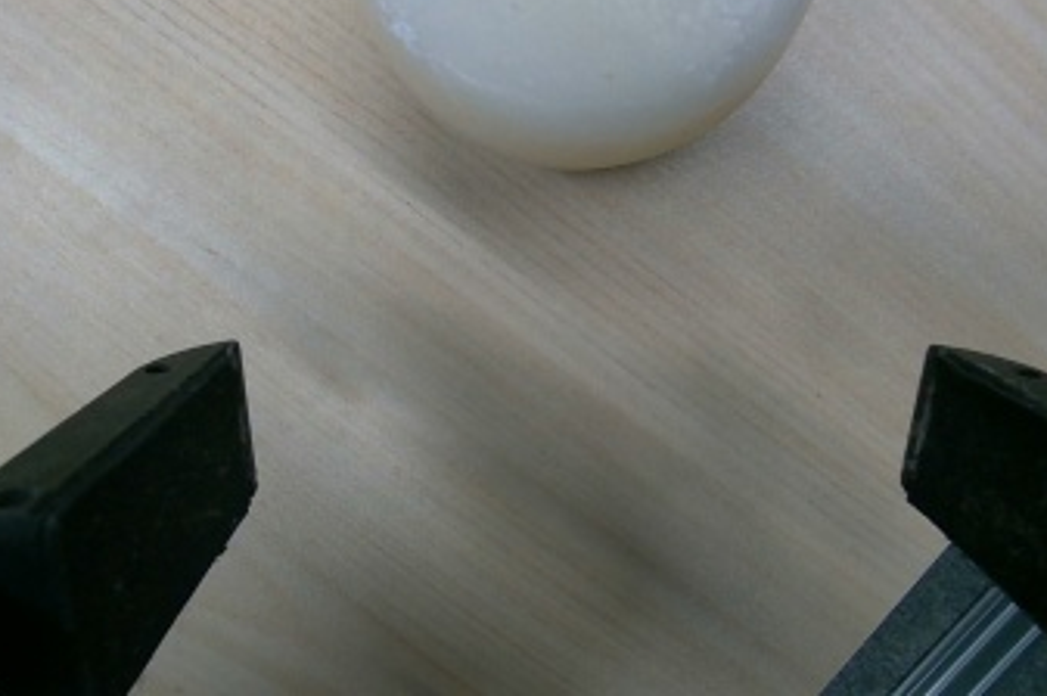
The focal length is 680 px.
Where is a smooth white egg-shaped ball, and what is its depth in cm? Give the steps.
Position in the image: (579, 54)
Edges: (389, 59), (778, 59)
Span in the image = 778 - 389 = 389 px
Real span ~ 5.2 cm
Depth = focal length * real span / span in the image = 680 * 5.2 / 389 = 9.1 cm
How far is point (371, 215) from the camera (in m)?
0.13
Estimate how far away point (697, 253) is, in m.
0.13
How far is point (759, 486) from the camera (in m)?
0.13
